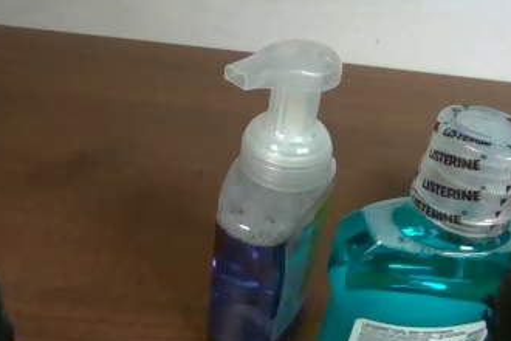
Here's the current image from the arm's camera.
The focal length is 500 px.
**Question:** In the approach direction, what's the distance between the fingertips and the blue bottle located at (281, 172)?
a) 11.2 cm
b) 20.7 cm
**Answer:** a

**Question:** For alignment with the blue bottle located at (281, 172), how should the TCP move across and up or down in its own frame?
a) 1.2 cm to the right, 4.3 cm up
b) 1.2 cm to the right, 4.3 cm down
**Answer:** b

